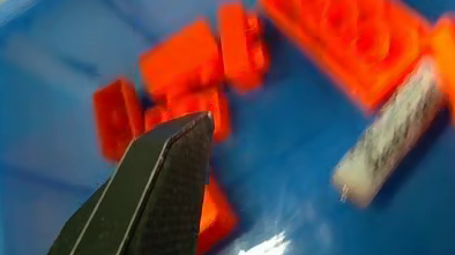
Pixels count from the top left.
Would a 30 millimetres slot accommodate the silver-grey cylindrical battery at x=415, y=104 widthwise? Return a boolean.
true

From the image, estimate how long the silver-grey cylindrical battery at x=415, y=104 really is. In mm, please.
around 48 millimetres

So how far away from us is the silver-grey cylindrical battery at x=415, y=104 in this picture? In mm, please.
around 142 millimetres

